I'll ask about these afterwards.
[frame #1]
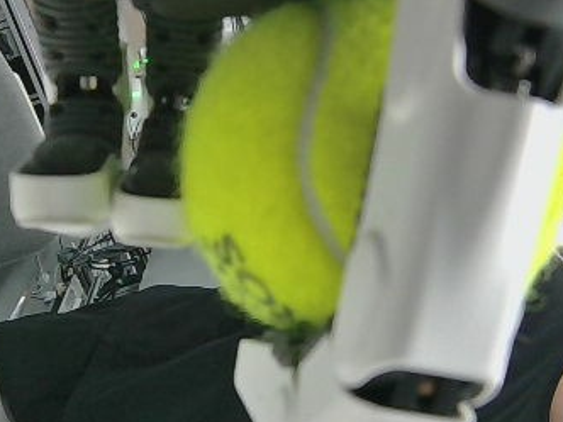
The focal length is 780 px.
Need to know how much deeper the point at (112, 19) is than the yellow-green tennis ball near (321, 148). The point at (112, 19) is farther by 3.7 centimetres.
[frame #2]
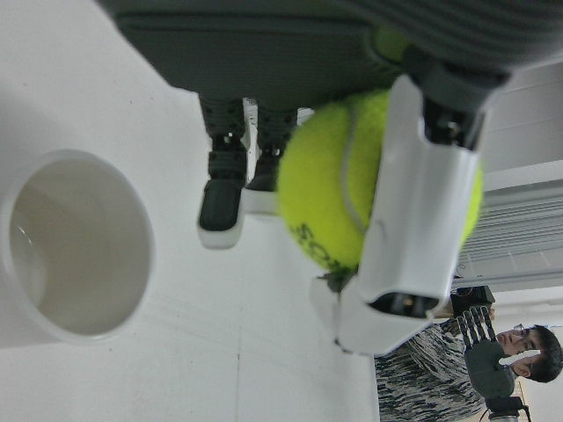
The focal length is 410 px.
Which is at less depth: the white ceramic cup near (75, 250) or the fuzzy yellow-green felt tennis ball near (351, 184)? The fuzzy yellow-green felt tennis ball, by the look of it.
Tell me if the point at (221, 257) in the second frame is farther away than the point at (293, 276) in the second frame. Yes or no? No
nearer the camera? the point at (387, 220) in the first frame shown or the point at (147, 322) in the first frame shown I'd say the point at (387, 220) in the first frame shown.
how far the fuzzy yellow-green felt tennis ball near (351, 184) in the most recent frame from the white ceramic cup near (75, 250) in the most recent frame Somewhere around 22.2 centimetres.
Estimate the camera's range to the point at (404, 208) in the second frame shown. 8.8 centimetres from the camera.
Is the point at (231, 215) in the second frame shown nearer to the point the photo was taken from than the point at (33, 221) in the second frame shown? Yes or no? Yes
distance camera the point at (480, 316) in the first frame I'd estimate 9.8 centimetres.
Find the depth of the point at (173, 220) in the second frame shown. 43.1 centimetres or so.
